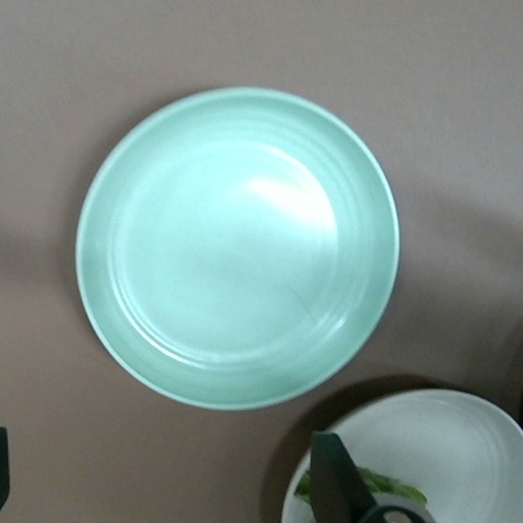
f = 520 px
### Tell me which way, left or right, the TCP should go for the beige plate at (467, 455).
Confirmed: right.

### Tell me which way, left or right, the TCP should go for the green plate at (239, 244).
Confirmed: right.

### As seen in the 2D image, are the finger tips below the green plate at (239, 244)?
Yes.

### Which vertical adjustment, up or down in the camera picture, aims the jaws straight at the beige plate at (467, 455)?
Shift down.

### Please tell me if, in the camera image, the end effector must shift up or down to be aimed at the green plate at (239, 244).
Should be up.

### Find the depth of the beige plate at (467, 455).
Somewhere near 0.384 m.

